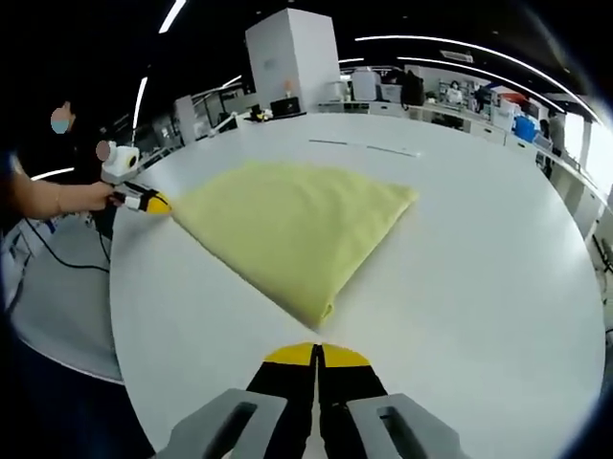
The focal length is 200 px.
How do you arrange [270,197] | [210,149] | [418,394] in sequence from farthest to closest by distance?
[210,149], [270,197], [418,394]

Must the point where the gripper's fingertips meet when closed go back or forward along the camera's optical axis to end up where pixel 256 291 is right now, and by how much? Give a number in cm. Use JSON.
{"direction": "forward", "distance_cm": 3.1}

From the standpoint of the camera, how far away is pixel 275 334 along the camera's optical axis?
0.129m

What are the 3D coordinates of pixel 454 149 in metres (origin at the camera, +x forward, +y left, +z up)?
(0.389, -0.366, 0.255)

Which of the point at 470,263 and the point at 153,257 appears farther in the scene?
the point at 153,257

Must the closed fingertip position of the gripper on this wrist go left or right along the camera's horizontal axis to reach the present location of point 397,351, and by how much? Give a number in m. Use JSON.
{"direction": "right", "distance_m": 0.040}

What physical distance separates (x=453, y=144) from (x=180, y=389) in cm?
71.9

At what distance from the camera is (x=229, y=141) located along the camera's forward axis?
779 millimetres

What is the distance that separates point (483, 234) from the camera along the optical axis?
0.166m

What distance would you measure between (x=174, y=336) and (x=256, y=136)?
78.8 cm

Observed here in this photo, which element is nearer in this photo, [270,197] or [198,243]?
[198,243]

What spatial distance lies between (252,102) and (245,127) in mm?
3278

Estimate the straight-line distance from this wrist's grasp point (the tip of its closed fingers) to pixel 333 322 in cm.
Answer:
0.5

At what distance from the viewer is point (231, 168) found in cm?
42.6

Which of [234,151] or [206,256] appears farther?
[234,151]

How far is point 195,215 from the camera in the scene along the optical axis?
0.911ft

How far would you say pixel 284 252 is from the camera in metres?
0.187

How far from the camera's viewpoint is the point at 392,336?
0.114m

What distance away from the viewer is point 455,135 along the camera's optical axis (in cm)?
52.3

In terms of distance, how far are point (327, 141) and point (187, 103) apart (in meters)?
5.521

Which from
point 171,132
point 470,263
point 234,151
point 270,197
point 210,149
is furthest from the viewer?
point 171,132

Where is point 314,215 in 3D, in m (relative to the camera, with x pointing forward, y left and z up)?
(0.223, -0.001, 0.035)

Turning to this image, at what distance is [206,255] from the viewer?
202 mm

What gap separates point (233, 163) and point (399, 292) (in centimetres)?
49.1

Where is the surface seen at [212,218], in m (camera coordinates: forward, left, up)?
(0.261, 0.144, 0.041)

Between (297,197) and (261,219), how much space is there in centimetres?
5.7

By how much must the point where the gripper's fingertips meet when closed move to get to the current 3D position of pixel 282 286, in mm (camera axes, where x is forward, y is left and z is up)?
(32, 37, 24)
